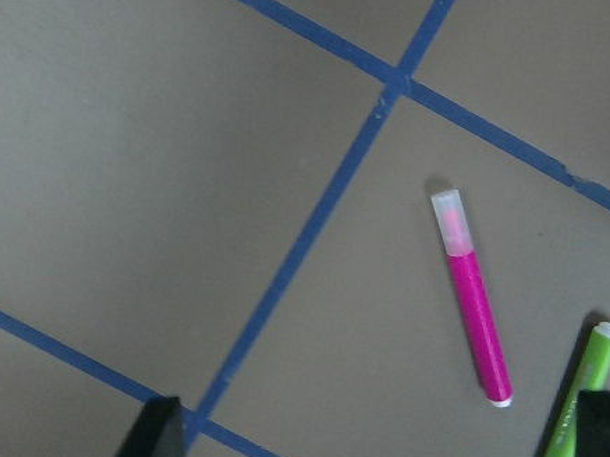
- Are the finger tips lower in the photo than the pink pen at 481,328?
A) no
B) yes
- B) yes
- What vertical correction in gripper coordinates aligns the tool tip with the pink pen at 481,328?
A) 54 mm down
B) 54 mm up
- A) 54 mm down
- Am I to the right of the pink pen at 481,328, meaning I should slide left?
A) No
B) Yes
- A) No
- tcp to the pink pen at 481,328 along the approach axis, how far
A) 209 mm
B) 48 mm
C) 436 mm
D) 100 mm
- A) 209 mm
